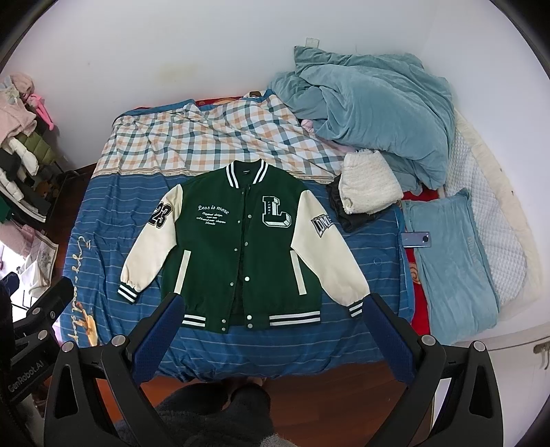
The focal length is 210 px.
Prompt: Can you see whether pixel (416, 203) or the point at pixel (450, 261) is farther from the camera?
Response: pixel (416, 203)

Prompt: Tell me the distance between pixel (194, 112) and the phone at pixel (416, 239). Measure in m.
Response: 1.262

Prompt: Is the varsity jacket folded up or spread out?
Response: Spread out flat

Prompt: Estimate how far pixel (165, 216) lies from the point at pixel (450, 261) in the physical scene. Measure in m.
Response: 1.160

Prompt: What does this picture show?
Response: A green varsity jacket with cream sleeves is laid out on a dark blue bed cover, with bunched bedding and other cloth around it.

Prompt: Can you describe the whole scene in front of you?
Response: I'm looking down at a bed with a dark blue cover, on which a green and cream varsity jacket is spread out. A checked cloth lies above the jacket, pale blue-green bedding is heaped to the right, and clothes are piled at the left edge. My black gripper parts show at the bottom corners, and a person's dark-clothed legs are visible at the bottom above a reddish-brown floor.

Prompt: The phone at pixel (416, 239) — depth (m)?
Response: 0.736

